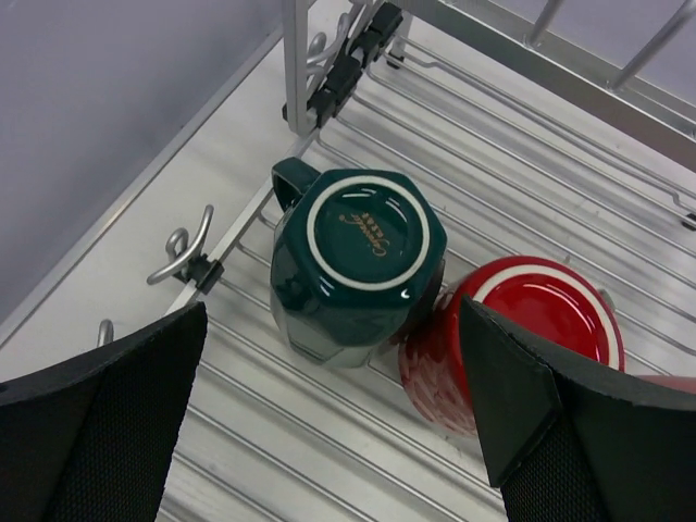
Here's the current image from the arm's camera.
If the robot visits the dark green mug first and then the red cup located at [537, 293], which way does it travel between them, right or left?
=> Right
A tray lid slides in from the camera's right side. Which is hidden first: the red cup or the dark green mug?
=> The red cup
